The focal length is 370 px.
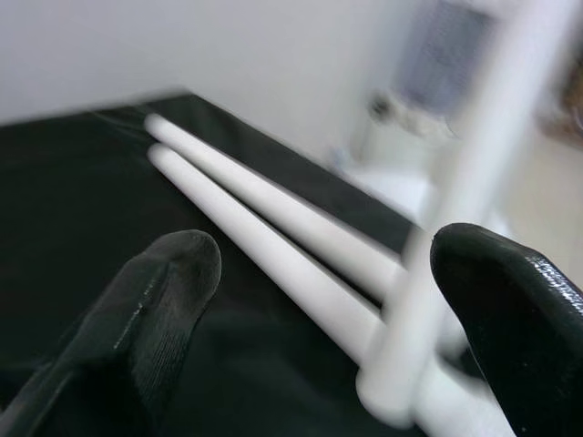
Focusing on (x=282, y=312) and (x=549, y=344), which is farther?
(x=282, y=312)

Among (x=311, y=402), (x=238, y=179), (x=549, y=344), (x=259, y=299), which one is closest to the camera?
(x=549, y=344)

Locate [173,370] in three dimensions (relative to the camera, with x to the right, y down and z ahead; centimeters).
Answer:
(-2.4, 3.1, 7.3)

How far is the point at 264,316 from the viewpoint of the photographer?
25.4 cm

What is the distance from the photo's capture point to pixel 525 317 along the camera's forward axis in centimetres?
6.6

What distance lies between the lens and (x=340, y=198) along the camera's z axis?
36.8cm

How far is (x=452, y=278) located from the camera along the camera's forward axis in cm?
9.1

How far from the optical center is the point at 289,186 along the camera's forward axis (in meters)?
0.37

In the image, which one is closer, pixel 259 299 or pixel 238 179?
pixel 259 299

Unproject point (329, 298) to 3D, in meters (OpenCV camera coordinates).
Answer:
(0.021, 0.052, 0.238)

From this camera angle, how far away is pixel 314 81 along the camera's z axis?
2.908 feet

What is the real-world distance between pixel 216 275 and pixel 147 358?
0.04 m

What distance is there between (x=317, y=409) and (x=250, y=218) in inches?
5.52

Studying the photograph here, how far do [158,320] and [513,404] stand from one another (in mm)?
68

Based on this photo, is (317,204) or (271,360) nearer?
(271,360)

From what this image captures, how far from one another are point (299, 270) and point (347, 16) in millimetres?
786

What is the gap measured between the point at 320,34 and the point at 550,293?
2.834 ft

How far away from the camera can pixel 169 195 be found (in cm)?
33.9

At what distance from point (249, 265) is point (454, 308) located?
0.694ft

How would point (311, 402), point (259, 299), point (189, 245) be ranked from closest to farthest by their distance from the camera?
point (189, 245)
point (311, 402)
point (259, 299)

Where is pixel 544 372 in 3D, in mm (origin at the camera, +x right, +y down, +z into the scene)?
(42, 26, 62)

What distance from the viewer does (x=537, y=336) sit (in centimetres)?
6.3

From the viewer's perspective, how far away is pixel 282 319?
25.5 centimetres
